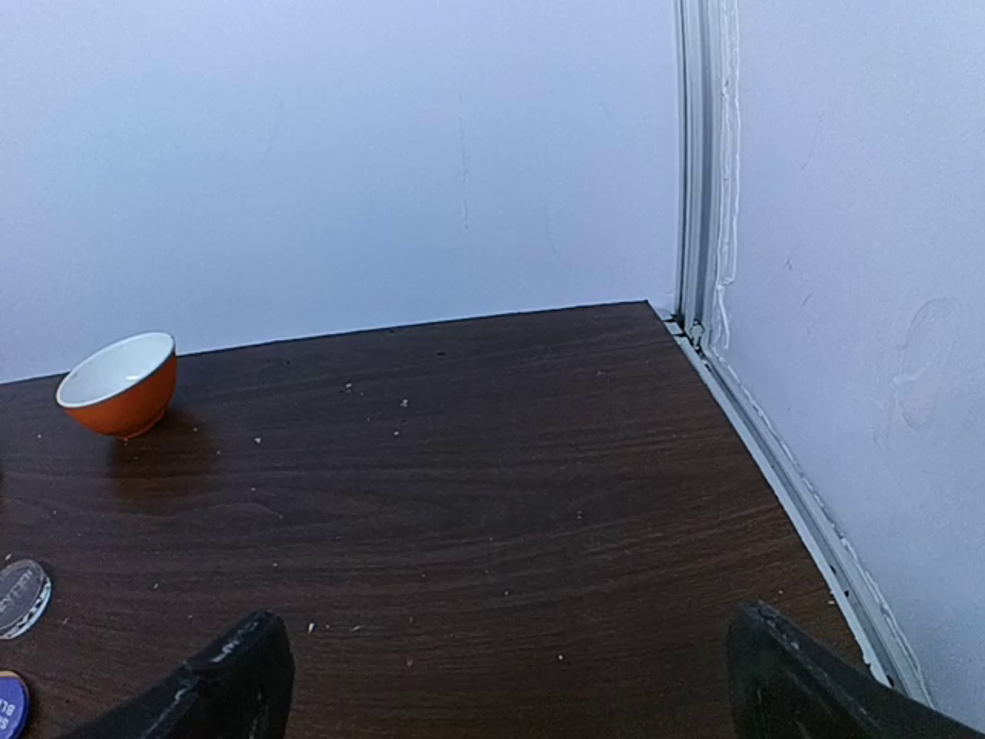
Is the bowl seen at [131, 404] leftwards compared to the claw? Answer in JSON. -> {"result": true}
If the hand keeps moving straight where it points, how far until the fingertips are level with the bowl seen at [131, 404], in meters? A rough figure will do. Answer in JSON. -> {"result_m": 0.23}
